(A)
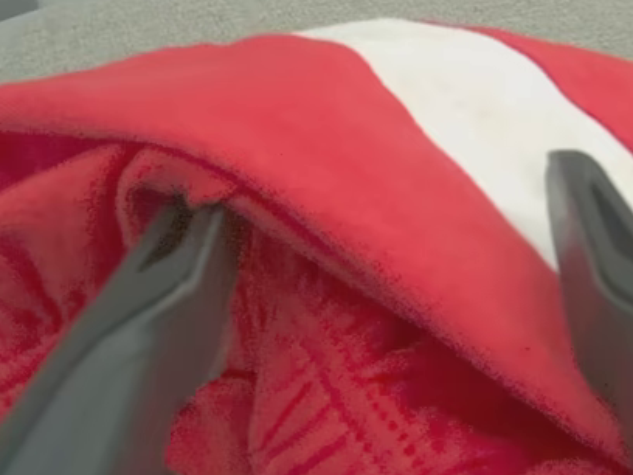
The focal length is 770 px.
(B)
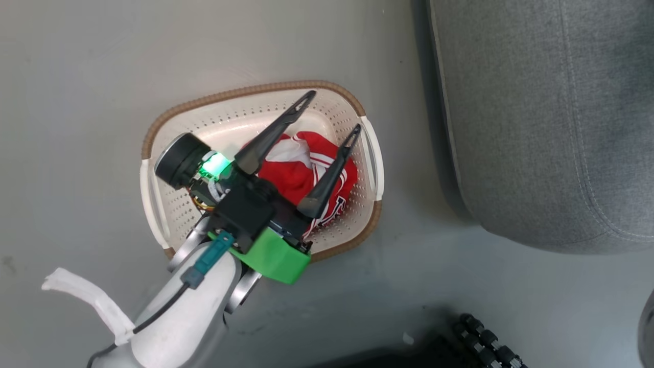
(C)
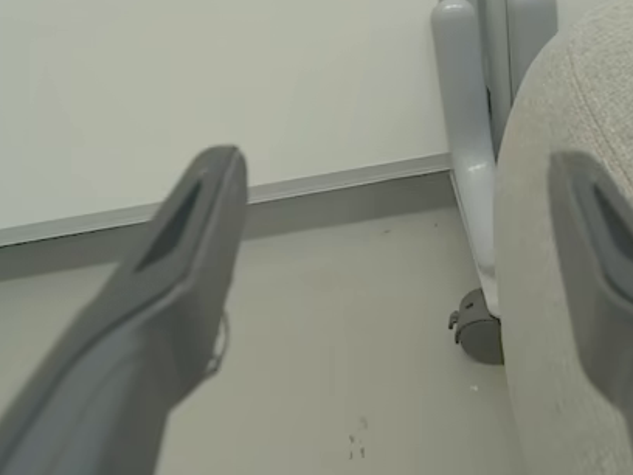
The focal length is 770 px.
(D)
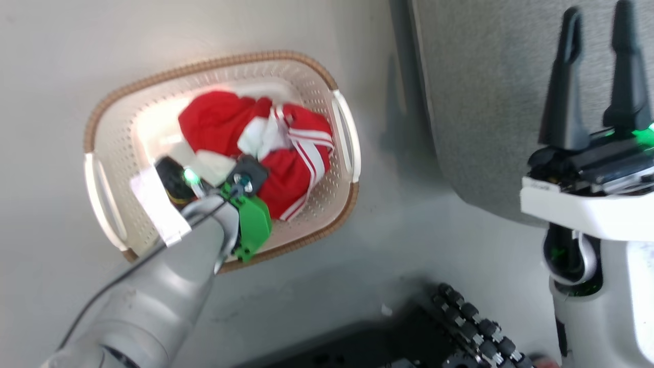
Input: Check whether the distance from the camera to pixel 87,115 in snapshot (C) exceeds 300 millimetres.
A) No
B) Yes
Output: B)
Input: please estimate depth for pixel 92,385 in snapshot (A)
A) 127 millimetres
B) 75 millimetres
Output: B)
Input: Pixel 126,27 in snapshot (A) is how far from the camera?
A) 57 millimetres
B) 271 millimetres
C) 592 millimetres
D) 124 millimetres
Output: B)
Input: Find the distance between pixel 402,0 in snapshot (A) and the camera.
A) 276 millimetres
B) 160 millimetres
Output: A)
